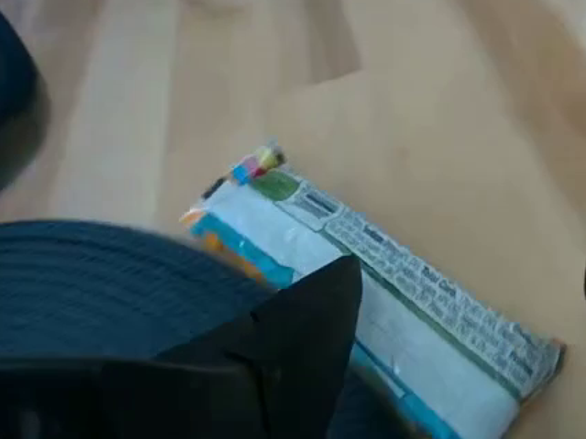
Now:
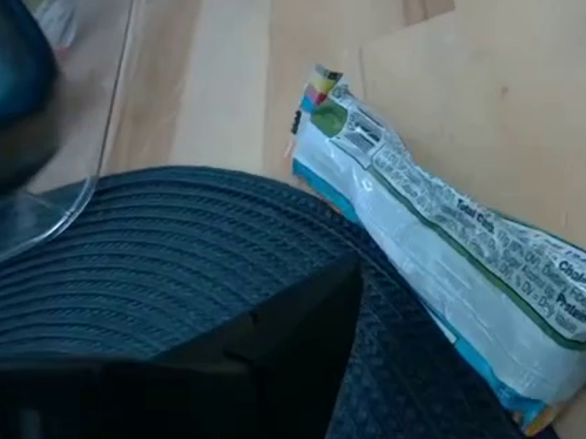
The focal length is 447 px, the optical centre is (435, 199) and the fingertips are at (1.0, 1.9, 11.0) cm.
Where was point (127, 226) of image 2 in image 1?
out of view
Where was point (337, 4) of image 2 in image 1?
[245, 56]
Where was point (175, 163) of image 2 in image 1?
[53, 215]
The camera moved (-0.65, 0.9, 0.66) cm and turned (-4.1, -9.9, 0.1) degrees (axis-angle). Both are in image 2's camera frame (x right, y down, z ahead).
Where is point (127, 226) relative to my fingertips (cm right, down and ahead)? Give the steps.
In image 1: out of view, so can't triangulate
Depth ≈ 16.6 cm
Right of the camera ≈ -11.6 cm
Down from the camera ≈ 1.0 cm
Offset = (right, down, depth) - fingertips = (-11.6, 1.0, 16.6) - (1.0, 1.9, 11.0) = (-12.6, -0.9, 5.6) cm
Between the fingers? no
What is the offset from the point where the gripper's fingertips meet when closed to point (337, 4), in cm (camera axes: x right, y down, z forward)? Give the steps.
In image 1: (245, 56)
Lens distortion: small
Corrected for the turn = (245, 56) rotated by (4.1, 9.9, -0.1) degrees = (327, 29)
Shift in y = 29 - 4 = 25 px
Pixels from centre = 29 - 199 = -170 px
Depth = (focal length × move down - pixels from centre × move ahead) / shift = (447 × 0.9 - (-170) × 0.66) / 25 = (402.3 - (-112.2)) / 25 = 514.5 / 25 = 20.6 cm
Right of the camera = (x - centre x) × depth / focal length = (337 - 435) × 20.6 / 447 = -4.5 cm
Down from the camera = (y - centre y) × depth / focal length = (4 - 199) × 20.6 / 447 = -9.0 cm
Offset = (right, down, depth) - fingertips = (-4.5, -9.0, 20.6) - (1.0, 1.9, 11.0) = (-5.5, -10.9, 9.6) cm
Between the fingers? no
